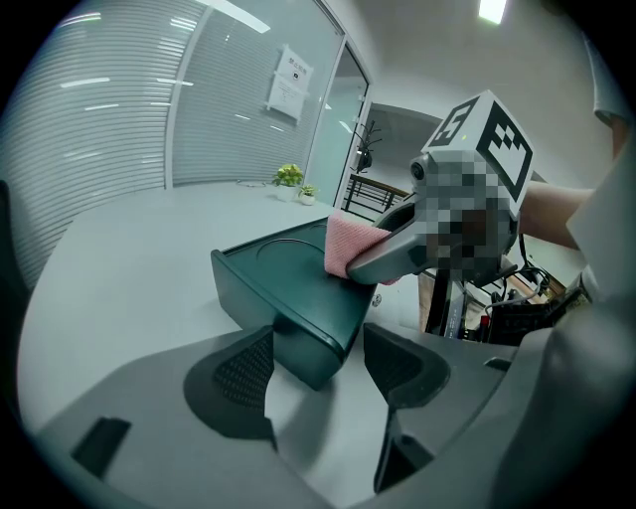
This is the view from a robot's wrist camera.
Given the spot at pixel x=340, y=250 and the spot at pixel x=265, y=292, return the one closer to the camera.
spot at pixel x=265, y=292
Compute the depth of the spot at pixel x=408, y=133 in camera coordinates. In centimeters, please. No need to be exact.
219
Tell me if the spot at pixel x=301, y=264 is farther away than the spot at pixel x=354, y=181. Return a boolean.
False
